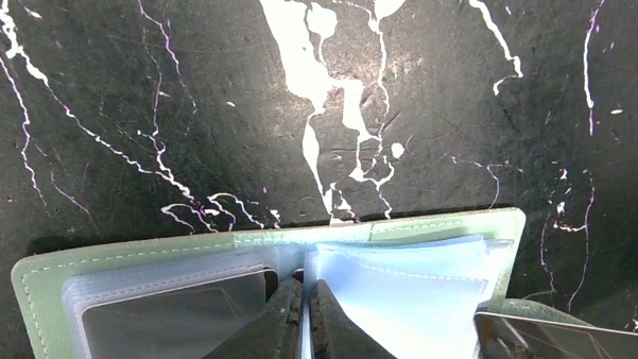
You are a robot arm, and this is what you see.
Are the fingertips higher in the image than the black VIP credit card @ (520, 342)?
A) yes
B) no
A
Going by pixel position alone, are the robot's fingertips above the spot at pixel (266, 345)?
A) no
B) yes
B
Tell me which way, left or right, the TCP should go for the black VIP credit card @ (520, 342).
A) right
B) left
A
